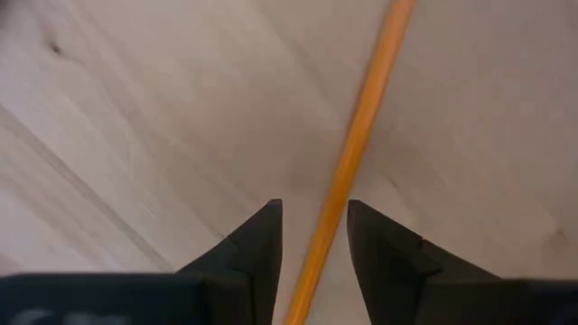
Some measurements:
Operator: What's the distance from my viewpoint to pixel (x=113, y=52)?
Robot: around 4 inches
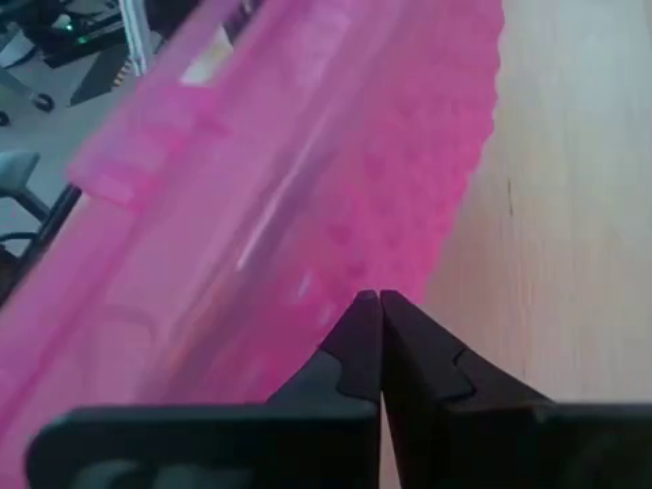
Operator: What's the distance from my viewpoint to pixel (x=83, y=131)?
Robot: around 106 inches
